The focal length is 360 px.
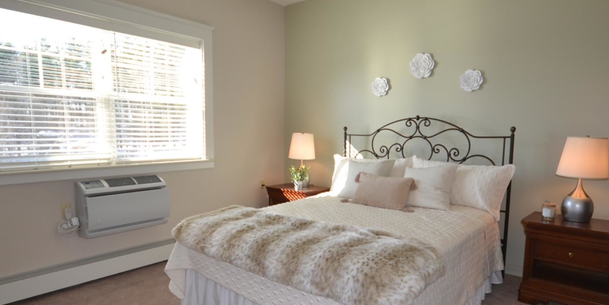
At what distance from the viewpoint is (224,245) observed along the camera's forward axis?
205 centimetres

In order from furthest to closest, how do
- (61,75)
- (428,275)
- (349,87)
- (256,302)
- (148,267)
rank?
(349,87)
(148,267)
(61,75)
(256,302)
(428,275)

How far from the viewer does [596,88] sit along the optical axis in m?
2.72

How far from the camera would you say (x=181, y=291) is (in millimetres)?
2504

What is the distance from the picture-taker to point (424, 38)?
3460 mm

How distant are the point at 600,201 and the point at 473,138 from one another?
3.32ft

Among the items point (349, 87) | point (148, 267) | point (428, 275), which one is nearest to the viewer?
point (428, 275)

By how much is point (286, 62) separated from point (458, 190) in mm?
2705

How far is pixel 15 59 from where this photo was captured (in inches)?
100.0

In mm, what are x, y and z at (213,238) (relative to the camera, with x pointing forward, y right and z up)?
(2143, -546, -517)

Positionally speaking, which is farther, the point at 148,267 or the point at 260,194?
the point at 260,194

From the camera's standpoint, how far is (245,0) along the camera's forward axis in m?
4.05

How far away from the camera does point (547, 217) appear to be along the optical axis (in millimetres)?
2610

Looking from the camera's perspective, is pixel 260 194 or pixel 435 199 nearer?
pixel 435 199

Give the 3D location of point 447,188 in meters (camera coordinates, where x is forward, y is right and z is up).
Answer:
(2.83, 1.12, -0.28)

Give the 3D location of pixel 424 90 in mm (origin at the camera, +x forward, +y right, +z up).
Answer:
(3494, 1165, 599)

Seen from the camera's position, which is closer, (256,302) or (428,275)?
(428,275)

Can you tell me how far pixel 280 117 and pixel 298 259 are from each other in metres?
3.06

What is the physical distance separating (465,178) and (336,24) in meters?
2.26

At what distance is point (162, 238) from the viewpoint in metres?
3.49

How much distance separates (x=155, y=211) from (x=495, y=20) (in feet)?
11.0

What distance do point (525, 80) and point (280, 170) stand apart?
289 centimetres

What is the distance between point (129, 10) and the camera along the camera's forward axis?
121 inches
